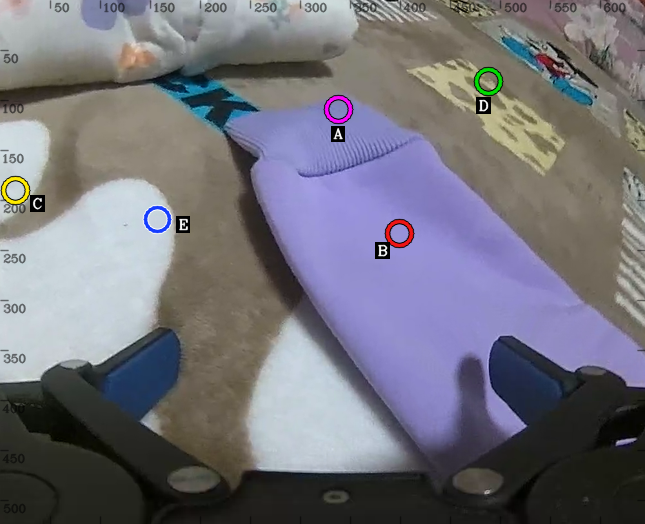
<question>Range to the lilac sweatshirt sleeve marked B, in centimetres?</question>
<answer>Around 19.8 cm.</answer>
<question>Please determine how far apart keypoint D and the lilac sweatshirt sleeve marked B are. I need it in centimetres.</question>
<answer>Around 34.3 cm.</answer>
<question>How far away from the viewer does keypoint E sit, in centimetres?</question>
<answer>Around 16.7 cm.</answer>
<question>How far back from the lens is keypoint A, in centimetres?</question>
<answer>Around 22.2 cm.</answer>
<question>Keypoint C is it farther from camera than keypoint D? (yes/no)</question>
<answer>No.</answer>
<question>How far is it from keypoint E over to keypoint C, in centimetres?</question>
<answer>Around 5.6 cm.</answer>
